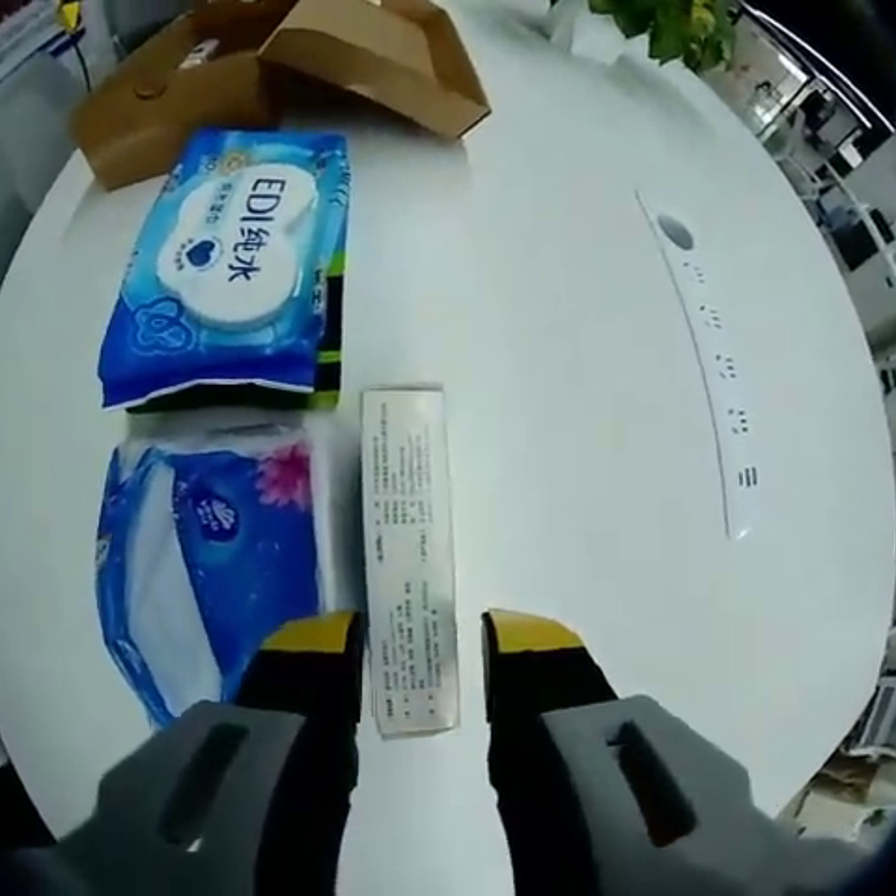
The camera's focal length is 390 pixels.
is the box @ (406, 456) less than 1 cm across
Yes or no?
Answer:
No.
For the blue soft tissue pack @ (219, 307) to reach the box @ (406, 456), which vertical direction in the image does it need to move?
Answer:
Down.
In terms of the image's left and right, which way does the box @ (406, 456) go to reach the blue soft tissue pack?
Answer:
Left.
